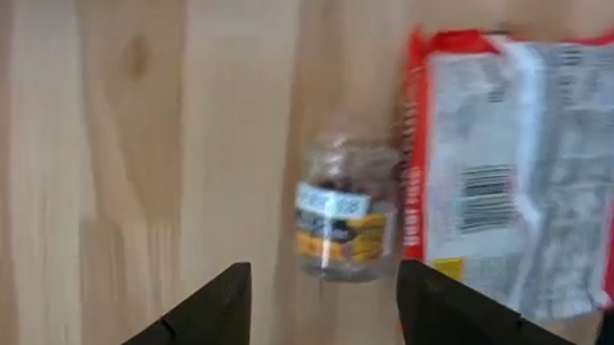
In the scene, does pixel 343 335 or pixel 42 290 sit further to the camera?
pixel 343 335

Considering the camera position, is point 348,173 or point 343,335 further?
point 343,335

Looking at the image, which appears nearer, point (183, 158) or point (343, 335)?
point (183, 158)

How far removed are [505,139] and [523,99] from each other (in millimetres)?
17

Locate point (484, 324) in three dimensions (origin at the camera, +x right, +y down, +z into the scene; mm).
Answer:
(28, 24, 72)

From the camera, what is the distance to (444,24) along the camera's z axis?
0.655 ft

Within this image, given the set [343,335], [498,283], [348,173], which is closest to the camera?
[348,173]

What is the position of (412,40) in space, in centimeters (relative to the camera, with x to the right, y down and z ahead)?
(4.4, -5.4, 19.2)

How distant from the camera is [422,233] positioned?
17.9 centimetres

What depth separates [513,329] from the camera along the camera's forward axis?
2.77 inches

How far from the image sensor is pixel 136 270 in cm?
19.4

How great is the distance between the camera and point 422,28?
0.20 m

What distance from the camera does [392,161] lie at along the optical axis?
0.18m

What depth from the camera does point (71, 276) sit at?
0.19m

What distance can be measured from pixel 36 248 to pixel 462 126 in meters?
0.18

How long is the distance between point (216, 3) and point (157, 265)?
11.4cm

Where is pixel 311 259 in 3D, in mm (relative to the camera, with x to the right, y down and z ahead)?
(2, 33, 170)

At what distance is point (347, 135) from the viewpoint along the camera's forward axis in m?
0.20

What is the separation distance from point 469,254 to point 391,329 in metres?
0.07

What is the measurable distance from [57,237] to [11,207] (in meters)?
0.02

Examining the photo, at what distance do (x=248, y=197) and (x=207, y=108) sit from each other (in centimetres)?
4.2

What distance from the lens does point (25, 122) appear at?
17.3cm

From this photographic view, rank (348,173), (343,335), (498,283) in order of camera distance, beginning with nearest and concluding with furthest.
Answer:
(348,173) < (498,283) < (343,335)
